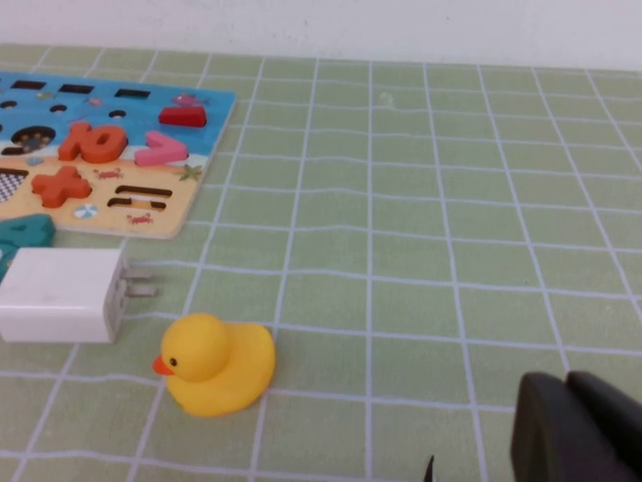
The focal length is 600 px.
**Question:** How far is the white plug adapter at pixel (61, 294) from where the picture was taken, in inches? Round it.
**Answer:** 12 in from the camera.

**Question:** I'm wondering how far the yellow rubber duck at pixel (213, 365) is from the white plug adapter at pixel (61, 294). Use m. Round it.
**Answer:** About 0.09 m apart.

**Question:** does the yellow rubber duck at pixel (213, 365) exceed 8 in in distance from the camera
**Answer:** yes

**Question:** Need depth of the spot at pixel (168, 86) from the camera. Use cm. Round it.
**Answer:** Depth: 50 cm.

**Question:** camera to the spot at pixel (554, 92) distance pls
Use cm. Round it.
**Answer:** The depth is 54 cm.

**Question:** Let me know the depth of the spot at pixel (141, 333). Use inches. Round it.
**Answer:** The spot at pixel (141, 333) sits about 12 in away.

